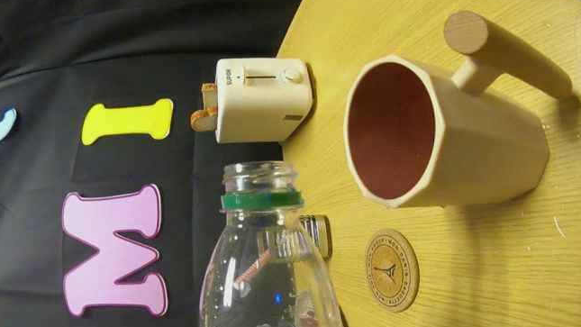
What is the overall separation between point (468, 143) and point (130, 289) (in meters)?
0.693

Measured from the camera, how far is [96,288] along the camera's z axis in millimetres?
518

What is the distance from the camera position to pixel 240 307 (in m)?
0.089

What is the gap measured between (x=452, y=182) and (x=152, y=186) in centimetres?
69.4

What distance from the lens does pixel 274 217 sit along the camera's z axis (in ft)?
0.340

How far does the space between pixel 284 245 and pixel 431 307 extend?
0.186m

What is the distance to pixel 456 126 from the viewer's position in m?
0.097

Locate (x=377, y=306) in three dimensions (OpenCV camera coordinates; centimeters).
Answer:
(9.8, 17.1, 27.2)

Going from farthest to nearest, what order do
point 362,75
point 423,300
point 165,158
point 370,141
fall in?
point 165,158, point 423,300, point 370,141, point 362,75

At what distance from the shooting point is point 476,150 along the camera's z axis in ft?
0.345

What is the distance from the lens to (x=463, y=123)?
0.099m

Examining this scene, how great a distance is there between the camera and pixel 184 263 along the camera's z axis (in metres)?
0.594

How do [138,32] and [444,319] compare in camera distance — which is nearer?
[444,319]

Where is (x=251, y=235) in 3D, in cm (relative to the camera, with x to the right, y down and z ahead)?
(-1.4, 2.9, 10.0)

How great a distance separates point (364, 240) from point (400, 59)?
25.9 cm

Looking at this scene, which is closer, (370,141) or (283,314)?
(283,314)

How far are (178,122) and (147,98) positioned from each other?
0.162 meters

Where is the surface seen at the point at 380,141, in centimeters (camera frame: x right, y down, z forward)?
(5.2, -1.6, 16.8)

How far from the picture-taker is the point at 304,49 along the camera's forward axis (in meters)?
0.574

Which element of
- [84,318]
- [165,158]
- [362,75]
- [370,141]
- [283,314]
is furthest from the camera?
[165,158]

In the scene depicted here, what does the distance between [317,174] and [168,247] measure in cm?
39.4

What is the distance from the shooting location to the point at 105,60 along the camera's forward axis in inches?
34.76

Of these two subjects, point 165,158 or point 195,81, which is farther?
point 195,81
